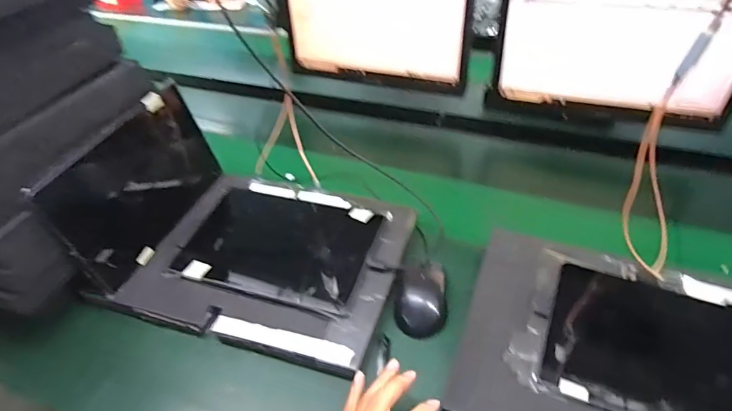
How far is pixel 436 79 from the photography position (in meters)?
0.86

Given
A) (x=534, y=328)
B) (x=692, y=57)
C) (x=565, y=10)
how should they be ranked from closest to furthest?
(x=692, y=57)
(x=534, y=328)
(x=565, y=10)

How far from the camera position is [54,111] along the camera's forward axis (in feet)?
1.71

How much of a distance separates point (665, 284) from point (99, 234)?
0.88 metres

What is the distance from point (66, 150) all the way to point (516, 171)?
2.378 ft

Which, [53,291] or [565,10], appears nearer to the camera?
[53,291]

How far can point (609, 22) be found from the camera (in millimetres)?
687

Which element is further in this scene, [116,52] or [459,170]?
[459,170]

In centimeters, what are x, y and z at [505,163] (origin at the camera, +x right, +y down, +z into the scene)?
(27.0, -8.1, 89.8)

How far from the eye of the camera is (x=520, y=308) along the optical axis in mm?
534

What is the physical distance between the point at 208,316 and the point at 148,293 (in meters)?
0.09

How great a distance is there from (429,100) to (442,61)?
0.299 ft

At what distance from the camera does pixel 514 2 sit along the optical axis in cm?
71.4

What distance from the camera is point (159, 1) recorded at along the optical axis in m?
1.51

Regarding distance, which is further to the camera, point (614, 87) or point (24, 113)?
point (614, 87)

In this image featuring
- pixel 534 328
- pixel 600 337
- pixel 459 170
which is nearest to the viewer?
pixel 534 328

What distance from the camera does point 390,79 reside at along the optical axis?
906 millimetres

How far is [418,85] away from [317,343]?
0.56 m

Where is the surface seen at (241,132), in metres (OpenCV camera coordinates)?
(-0.381, -0.223, 1.414)

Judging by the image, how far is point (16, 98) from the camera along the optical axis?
499 mm

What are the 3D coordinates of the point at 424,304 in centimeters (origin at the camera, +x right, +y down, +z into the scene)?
(7.0, 11.8, 55.4)

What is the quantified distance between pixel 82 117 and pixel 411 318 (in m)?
0.45

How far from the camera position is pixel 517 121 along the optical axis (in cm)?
86.7
